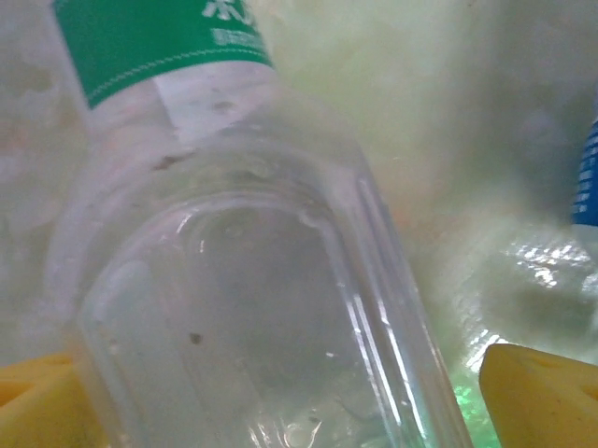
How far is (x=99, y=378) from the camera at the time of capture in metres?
0.09

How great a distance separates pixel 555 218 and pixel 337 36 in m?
0.08

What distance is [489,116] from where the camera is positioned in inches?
4.17

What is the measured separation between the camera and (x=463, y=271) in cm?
10.9

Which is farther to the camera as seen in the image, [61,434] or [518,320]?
[518,320]

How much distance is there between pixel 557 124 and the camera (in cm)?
10.6

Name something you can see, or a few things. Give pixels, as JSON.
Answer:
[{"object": "clear green-label bottle", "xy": [252, 280]}]

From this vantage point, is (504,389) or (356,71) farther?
(356,71)

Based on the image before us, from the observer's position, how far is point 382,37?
0.342ft

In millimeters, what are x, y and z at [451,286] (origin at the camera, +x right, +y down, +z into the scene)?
(46, 19, 110)

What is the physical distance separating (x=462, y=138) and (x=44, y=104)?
0.12 m

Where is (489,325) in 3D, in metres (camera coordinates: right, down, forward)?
(0.058, 0.031, 0.111)

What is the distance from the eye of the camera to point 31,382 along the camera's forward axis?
0.07m

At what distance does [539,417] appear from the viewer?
2.85 inches

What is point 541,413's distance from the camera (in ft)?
0.23

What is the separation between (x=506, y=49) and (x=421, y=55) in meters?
0.03

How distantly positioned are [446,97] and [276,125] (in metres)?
0.05

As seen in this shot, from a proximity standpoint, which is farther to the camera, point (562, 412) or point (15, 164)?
point (15, 164)
